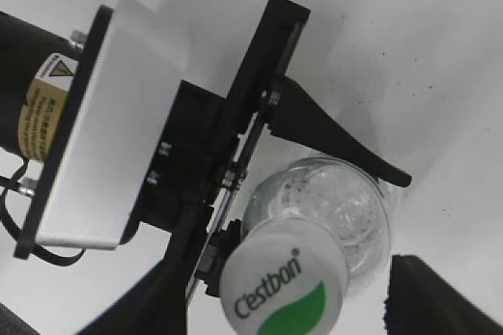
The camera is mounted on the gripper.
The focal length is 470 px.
The gap from the gripper tips to the cap seen at (284, 294) is around 1.6 cm.
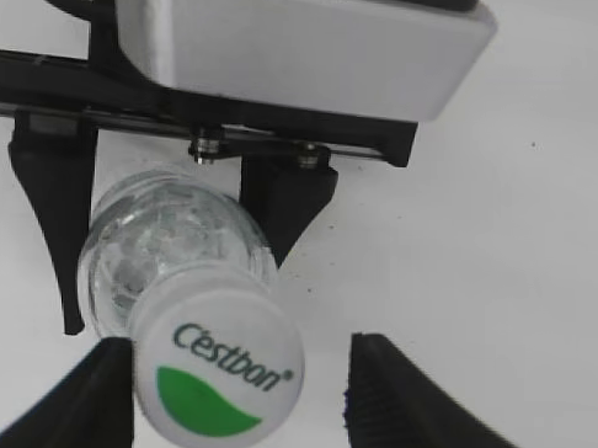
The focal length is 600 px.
The gap from the gripper tips to the cap seen at (220, 372) is around 2.5 cm.
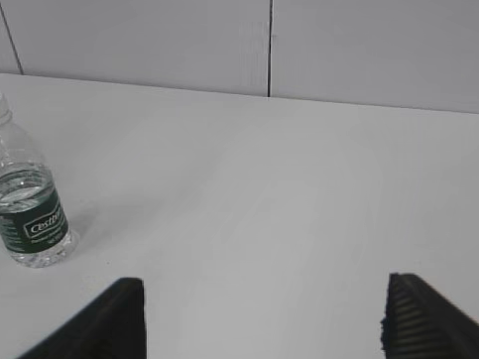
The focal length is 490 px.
The gap from the gripper tips to the dark green label is around 38.8 cm.
